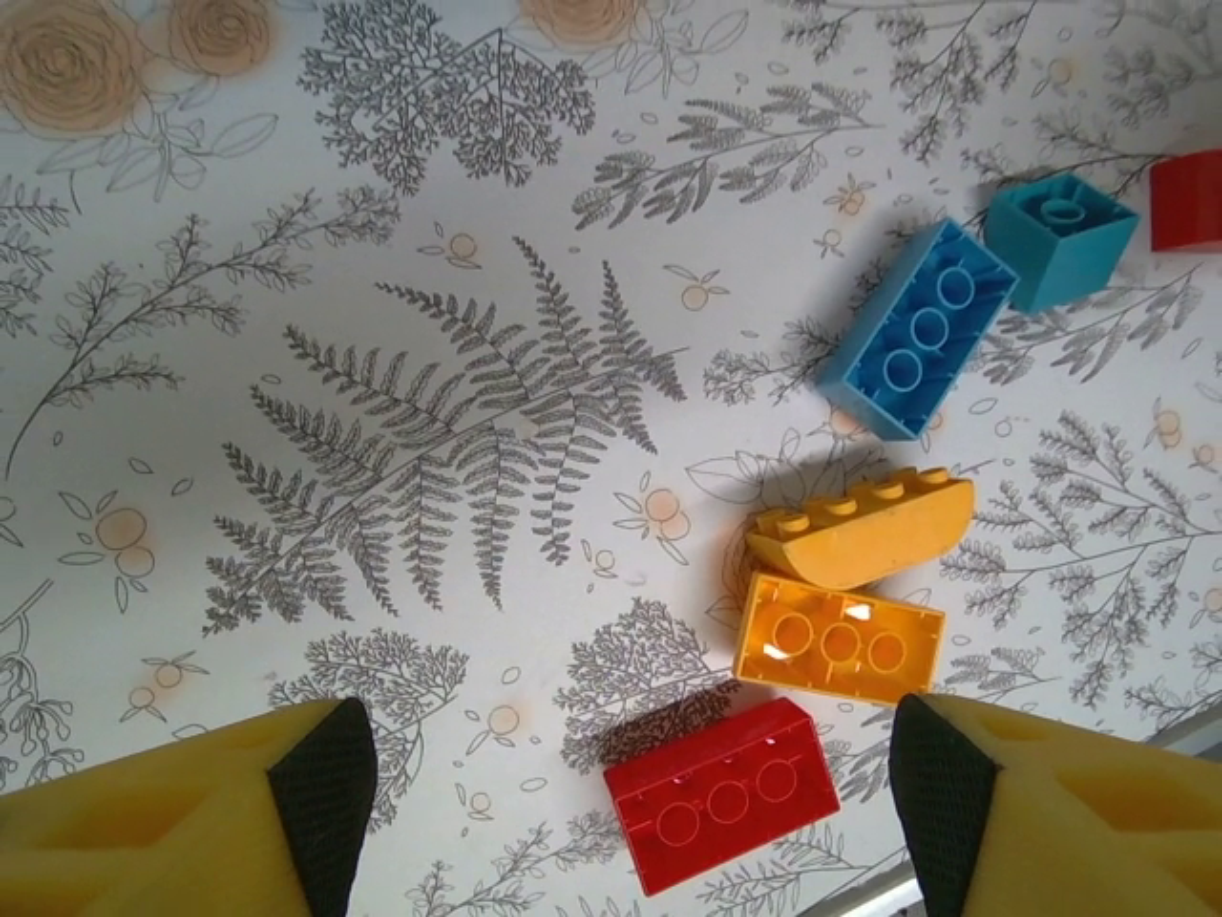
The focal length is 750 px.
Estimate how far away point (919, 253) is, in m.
0.231
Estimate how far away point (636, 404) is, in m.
0.234
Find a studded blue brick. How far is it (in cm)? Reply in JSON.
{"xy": [909, 342], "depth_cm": 23.0}
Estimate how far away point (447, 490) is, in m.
0.223
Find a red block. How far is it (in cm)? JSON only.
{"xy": [715, 793], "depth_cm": 21.7}
